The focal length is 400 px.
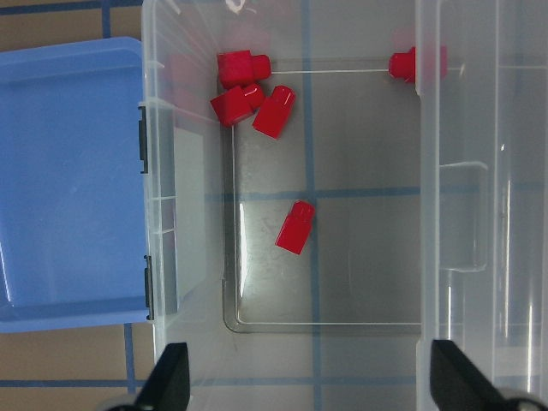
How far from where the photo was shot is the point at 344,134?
0.47 metres

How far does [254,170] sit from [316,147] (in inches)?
3.11

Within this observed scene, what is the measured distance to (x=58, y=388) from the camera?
52.0 cm

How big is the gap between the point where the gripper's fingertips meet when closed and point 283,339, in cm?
35.1

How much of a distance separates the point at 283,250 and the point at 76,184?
0.886 ft

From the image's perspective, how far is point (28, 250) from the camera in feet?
1.65

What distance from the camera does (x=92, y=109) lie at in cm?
48.6

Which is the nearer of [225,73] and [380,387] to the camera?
[225,73]

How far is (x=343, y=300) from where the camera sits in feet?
1.60

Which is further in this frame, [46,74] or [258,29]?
[46,74]

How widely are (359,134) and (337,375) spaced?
29.9cm

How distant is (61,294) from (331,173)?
0.38m

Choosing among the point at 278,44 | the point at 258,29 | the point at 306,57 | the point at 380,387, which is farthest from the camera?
the point at 380,387

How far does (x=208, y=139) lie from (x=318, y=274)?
0.21 m

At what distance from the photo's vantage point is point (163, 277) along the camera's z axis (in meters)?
0.32

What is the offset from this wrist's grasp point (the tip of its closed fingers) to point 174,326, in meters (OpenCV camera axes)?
(-0.100, 0.045, 0.181)

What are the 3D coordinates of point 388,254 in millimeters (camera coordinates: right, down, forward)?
(136, 58, 481)

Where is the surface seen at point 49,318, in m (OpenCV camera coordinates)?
(-0.278, 0.137, 0.485)

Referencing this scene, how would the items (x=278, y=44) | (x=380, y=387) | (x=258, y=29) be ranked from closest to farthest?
(x=258, y=29) < (x=278, y=44) < (x=380, y=387)

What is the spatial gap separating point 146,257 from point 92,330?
25.2 cm

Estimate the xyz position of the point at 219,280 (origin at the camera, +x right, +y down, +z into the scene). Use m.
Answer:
(-0.068, 0.088, 0.476)

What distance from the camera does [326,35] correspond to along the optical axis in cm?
41.0

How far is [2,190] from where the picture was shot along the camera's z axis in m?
0.50

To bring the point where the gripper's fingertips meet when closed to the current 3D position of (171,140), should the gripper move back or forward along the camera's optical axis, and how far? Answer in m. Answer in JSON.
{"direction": "forward", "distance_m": 0.174}

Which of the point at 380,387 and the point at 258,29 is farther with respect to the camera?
the point at 380,387

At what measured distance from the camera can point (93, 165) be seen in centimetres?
49.1

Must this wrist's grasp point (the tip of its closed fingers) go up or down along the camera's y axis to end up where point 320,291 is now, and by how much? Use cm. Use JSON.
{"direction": "down", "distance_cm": 4.6}
